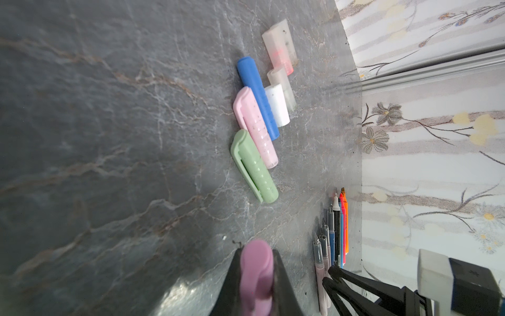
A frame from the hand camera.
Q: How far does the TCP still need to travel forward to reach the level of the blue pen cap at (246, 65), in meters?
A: About 0.064 metres.
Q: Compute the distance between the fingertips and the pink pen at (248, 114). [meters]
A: About 0.079 metres.
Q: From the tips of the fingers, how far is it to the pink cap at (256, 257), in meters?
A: About 0.018 metres.
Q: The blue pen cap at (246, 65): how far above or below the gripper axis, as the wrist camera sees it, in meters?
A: 0.086 metres up.
